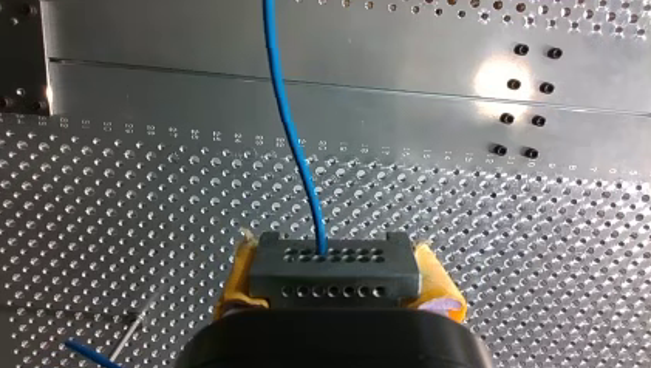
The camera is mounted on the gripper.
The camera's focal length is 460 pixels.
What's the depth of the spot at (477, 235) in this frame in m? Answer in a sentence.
The distance from the camera to the spot at (477, 235) is 0.467 metres.
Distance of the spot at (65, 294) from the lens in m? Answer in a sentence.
The distance from the camera to the spot at (65, 294) is 0.483 metres.
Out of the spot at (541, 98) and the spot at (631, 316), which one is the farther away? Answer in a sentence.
When the spot at (541, 98) and the spot at (631, 316) are compared by camera distance, the farther is the spot at (631, 316).
